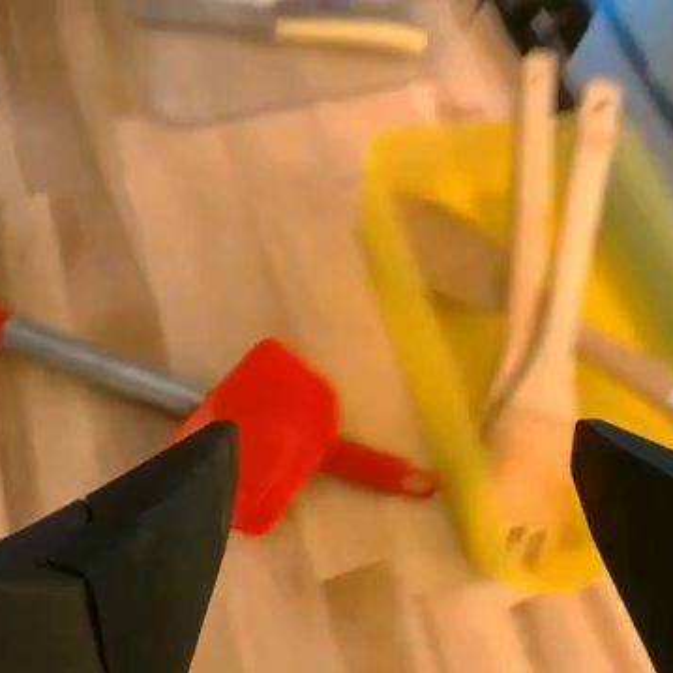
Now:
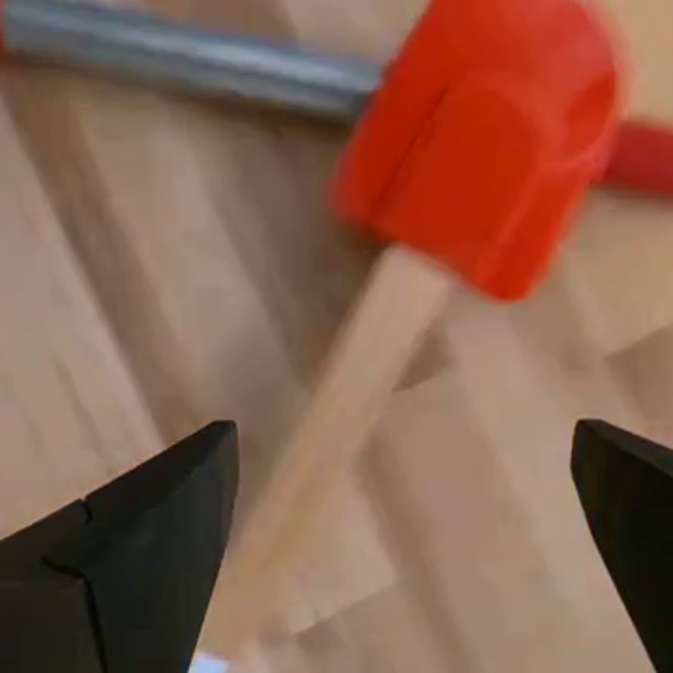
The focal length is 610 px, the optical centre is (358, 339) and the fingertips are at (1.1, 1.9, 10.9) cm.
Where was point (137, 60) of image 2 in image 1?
[72, 365]
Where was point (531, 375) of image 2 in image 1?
[270, 588]
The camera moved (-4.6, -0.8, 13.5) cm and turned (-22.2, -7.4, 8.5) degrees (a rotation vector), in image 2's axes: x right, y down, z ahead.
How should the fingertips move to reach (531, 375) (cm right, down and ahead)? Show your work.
Same point in image 1: (270, 588)
Lens distortion: small
Without the rotation = (270, 588) rotated by (22.2, 7.4, -8.5) degrees = (371, 342)
Shift in x = 371 - 531 = -160 px
Pixels from centre = 371 - 358 = 13 px
Depth = (focal length * move right - pixels from centre * move ahead) / shift = (610 * (-4.6) - 13 * 13.5) / (-160) = (-2806 - 175.5) / (-160) = -2981.5 / (-160) = 18.6 cm
Right of the camera = (x - centre x) * depth / focal length = (531 - 358) * 18.6 / 610 = 5.3 cm
Down from the camera = (y - centre y) * depth / focal length = (375 - 339) * 18.6 / 610 = 1.1 cm
Offset = (right, down, depth) - fingertips = (5.3, 1.1, 18.6) - (1.1, 1.9, 10.9) = (4.2, -0.8, 7.7) cm
Would closing now pinch that exact spot? no
